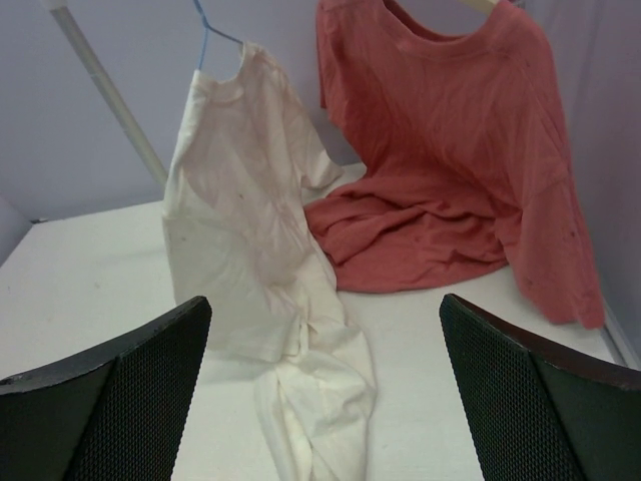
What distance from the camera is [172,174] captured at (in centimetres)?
36.5

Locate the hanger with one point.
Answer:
(208, 28)

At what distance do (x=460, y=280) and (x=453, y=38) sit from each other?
311mm

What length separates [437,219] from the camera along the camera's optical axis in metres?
0.636

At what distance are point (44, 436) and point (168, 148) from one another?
2.856 ft

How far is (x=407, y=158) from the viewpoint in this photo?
0.708m

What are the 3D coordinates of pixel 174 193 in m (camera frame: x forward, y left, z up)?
(0.368, 0.144, 0.049)

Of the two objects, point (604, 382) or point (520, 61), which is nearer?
point (604, 382)

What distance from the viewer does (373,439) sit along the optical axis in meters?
0.448

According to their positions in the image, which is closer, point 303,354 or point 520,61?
point 520,61

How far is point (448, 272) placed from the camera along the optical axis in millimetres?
564

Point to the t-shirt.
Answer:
(250,230)

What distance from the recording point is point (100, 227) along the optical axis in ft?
2.916

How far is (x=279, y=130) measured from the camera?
2.146ft

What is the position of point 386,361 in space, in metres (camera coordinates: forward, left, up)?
(0.510, -0.075, -0.148)

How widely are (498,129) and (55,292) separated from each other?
0.831 meters

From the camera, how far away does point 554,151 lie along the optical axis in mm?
358

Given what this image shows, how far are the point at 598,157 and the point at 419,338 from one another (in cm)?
32.2

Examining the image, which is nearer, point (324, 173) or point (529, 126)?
point (529, 126)
